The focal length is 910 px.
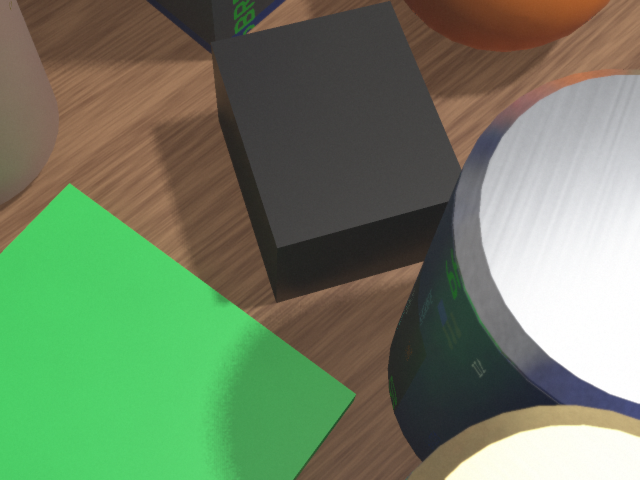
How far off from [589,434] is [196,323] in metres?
0.144

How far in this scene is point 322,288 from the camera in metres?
0.272

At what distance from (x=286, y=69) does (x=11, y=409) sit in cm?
12.0

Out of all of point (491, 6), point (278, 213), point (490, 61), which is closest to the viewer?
point (278, 213)

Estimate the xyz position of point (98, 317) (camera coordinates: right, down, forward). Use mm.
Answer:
(-63, 22, 258)

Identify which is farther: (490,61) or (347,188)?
(490,61)

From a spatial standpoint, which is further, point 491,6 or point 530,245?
point 491,6

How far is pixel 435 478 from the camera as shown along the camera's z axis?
13.4cm

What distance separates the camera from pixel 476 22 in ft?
0.890

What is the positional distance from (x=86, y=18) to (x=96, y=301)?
10.5cm

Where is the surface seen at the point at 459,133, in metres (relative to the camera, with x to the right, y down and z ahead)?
(0.046, -0.035, 0.297)

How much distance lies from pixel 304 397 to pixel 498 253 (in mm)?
106

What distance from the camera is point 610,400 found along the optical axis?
0.498ft

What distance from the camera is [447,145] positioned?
246 mm

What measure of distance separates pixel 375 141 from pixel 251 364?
0.233 feet

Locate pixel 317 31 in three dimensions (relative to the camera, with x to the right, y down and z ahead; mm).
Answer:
(-1, -59, 259)

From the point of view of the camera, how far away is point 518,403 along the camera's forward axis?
0.550 feet

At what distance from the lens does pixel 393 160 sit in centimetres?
24.3

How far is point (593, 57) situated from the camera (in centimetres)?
31.2

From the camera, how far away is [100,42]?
0.998 feet

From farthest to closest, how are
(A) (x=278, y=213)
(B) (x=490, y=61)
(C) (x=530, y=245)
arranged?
(B) (x=490, y=61)
(A) (x=278, y=213)
(C) (x=530, y=245)

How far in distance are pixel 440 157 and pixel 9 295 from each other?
12.8cm

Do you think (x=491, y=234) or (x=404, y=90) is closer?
(x=491, y=234)
